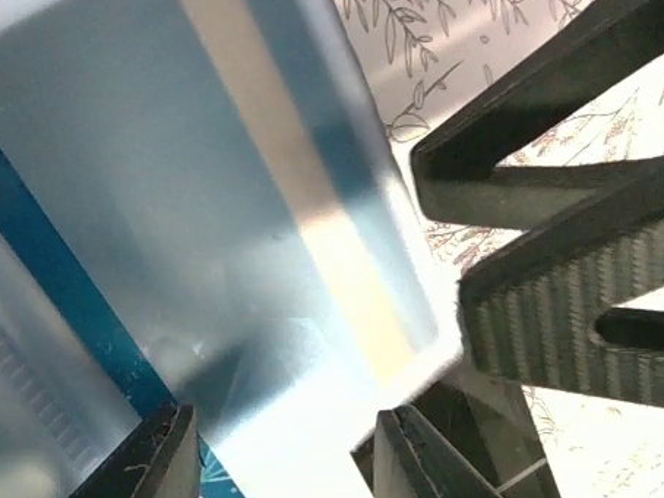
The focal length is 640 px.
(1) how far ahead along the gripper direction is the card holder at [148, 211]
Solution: 1.3 cm
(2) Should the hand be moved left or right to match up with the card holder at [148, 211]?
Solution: left
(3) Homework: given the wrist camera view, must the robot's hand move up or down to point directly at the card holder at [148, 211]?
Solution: up
